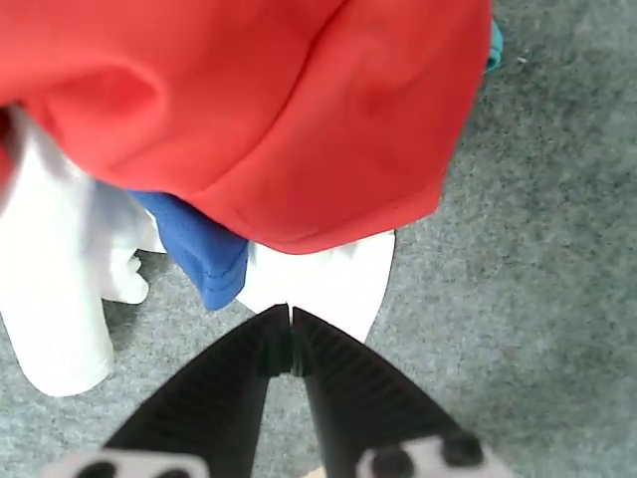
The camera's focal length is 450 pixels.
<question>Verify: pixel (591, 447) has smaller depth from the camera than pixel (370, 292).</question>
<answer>nope</answer>
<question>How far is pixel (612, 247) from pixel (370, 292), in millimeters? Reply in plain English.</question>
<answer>The distance is about 111 mm.</answer>
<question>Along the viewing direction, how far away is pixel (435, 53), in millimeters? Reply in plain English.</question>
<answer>140 mm.</answer>
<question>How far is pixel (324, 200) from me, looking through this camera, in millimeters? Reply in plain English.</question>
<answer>135 mm, roughly.</answer>
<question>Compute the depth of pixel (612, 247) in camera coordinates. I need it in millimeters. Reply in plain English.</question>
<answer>Its depth is about 202 mm.</answer>
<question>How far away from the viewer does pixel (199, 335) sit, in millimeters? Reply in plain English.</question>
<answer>217 mm, roughly.</answer>
